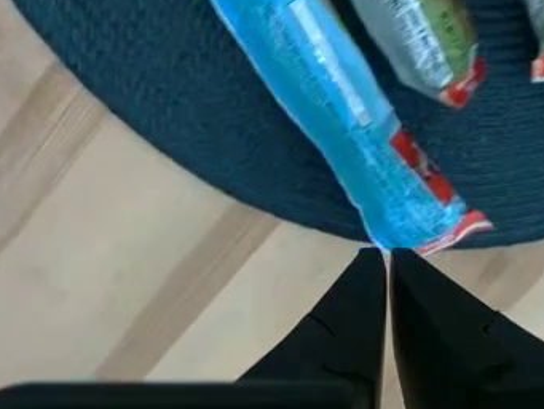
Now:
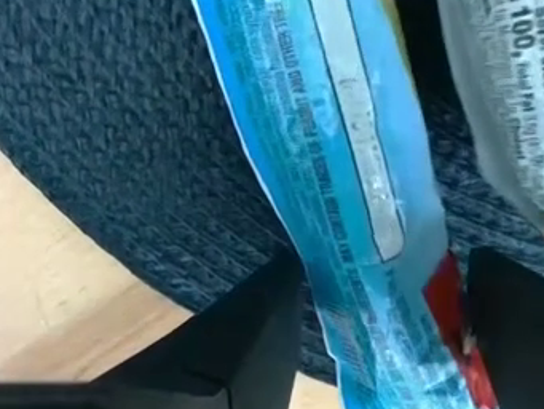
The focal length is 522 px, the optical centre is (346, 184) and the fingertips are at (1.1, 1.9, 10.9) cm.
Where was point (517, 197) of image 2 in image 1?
[422, 87]
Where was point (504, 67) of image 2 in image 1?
[393, 21]
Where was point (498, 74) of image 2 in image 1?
[391, 25]
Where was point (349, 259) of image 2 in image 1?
[347, 131]
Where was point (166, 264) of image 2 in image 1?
[251, 188]
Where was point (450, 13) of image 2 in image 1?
[361, 3]
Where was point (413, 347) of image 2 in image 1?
[392, 171]
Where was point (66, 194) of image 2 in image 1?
[191, 162]
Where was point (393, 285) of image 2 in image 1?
[371, 139]
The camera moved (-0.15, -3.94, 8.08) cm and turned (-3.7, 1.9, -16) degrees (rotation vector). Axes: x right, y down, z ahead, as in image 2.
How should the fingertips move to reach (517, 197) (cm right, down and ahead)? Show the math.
In image 1: (422, 87)
Lens distortion: small
Corrected for the turn = (422, 87) rotated by (3.7, -1.9, 16) degrees = (434, 75)
Parallax in y = 75 - 197 = -122 px
Pixels from centre = 75 - 184 = -109 px
Depth = (focal length * move down - pixels from centre * move ahead) / parallax = (522 * (-3.94) - (-109) * 8.08) / (-122) = (-2056.68 - (-880.72)) / (-122) = -1175.96 / (-122) = 9.6 cm
Right of the camera = (x - centre x) * depth / focal length = (517 - 346) * 9.6 / 522 = 3.1 cm
Down from the camera = (y - centre y) * depth / focal length = (197 - 184) * 9.6 / 522 = 0.2 cm
From the fingertips = (right, down, depth) - fingertips = (3.1, 0.2, 9.6) - (1.1, 1.9, 10.9) = (2.0, -1.7, -1.3) cm
Between the fingers? no
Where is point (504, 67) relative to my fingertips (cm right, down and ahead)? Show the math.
In image 1: (393, 21)
Lens distortion: small
Corrected for the turn = (393, 21) rotated by (3.7, -1.9, 16) degrees = (425, 2)
Parallax in x = 425 - 504 = -79 px
Pixels from centre = 425 - 346 = 79 px
Depth = (focal length * move right - pixels from centre * move ahead) / parallax = (522 * (-0.15) - 79 * 8.08) / (-79) = (-78.3 - 638.32) / (-79) = -716.62 / (-79) = 9.1 cm
Right of the camera = (x - centre x) * depth / focal length = (504 - 346) * 9.1 / 522 = 2.8 cm
Down from the camera = (y - centre y) * depth / focal length = (67 - 184) * 9.1 / 522 = -2.0 cm
From the fingertips = (right, down, depth) - fingertips = (2.8, -2.0, 9.1) - (1.1, 1.9, 10.9) = (1.7, -3.9, -1.8) cm
Between the fingers? no
